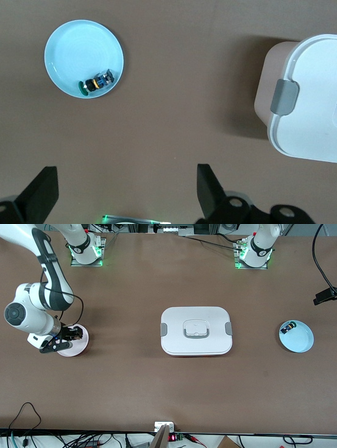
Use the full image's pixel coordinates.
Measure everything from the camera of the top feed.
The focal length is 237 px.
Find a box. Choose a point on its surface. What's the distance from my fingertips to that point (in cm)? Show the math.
Where the fingertips would meet: at (129, 169), depth ≈ 16.4 cm
Box: at (312, 108), depth ≈ 42.8 cm
Forward = object depth − fingertip depth = 42.8 − 16.4 = 26.4 cm
Right of the fingertips ≈ 32.0 cm
Down from the fingertips ≈ -1.1 cm
Distance = √(forward² + right² + down²) = √(26.4² + 32.0² + (-1.1)²) = 41.5 cm
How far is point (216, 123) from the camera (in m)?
0.601
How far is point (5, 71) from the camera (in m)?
0.584
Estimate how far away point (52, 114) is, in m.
0.606
